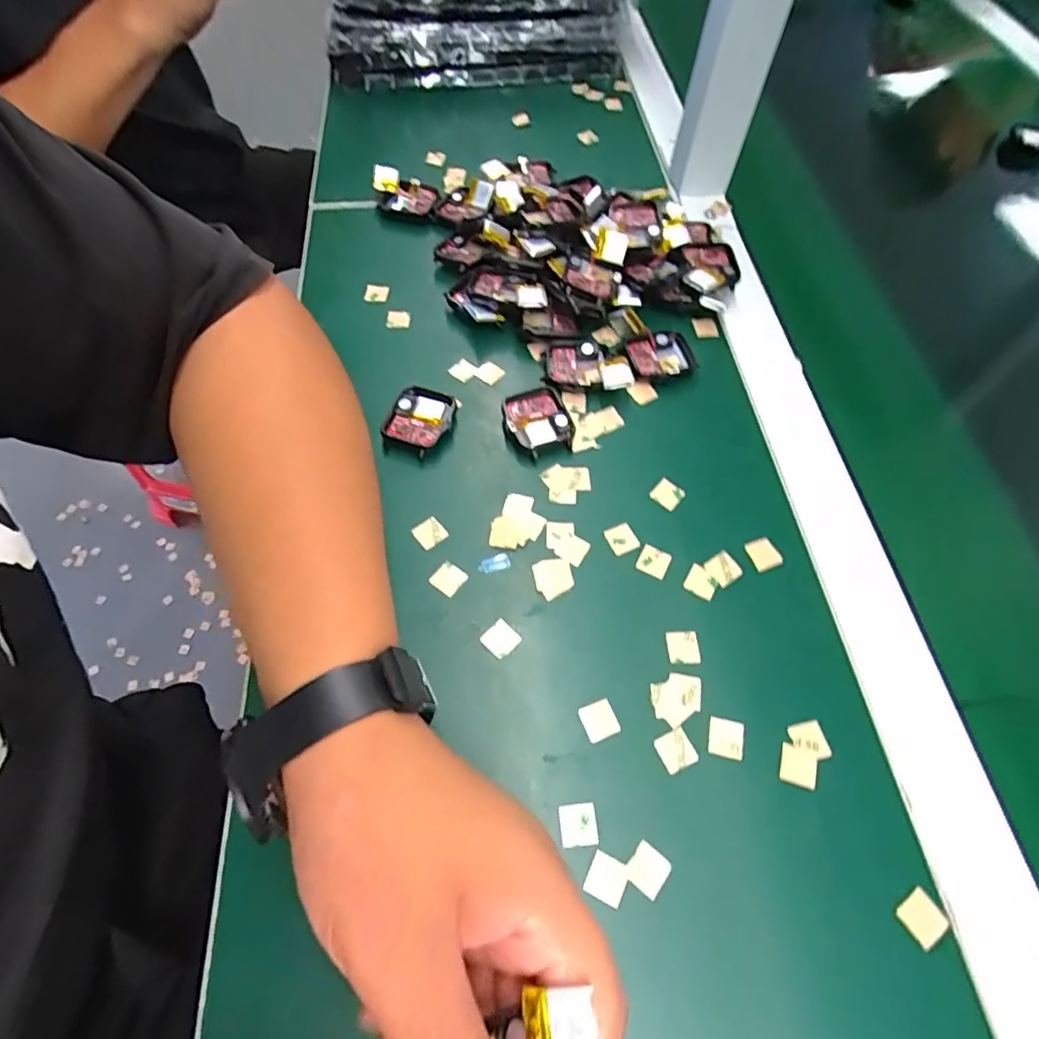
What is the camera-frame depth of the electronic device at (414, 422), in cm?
35.3
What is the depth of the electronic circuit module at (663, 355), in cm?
37.9
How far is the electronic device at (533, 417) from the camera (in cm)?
35.3
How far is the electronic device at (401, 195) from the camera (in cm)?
46.3
